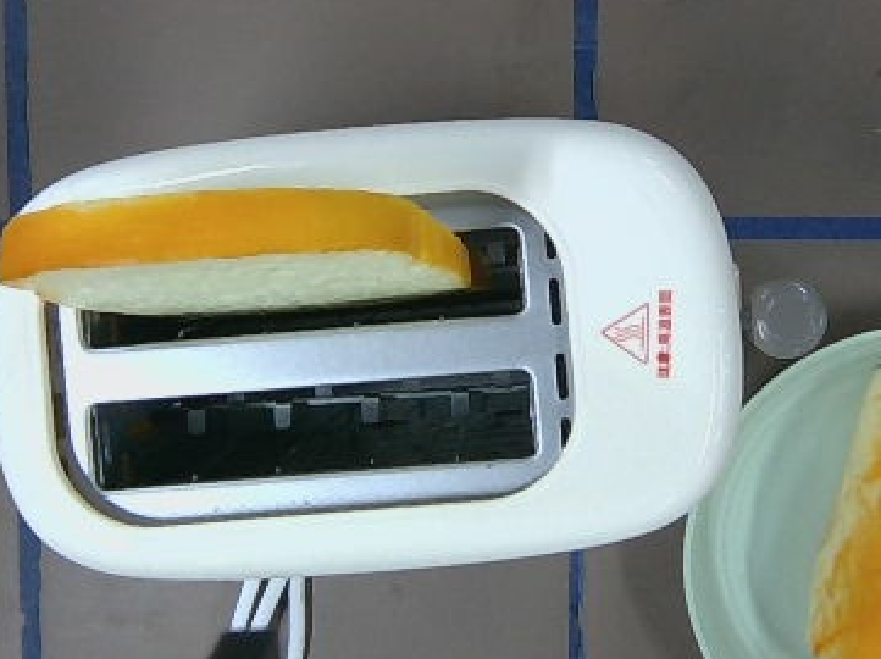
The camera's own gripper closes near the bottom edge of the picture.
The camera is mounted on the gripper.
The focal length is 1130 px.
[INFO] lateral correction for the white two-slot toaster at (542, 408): 10 mm to the left
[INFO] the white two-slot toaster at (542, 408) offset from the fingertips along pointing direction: 168 mm
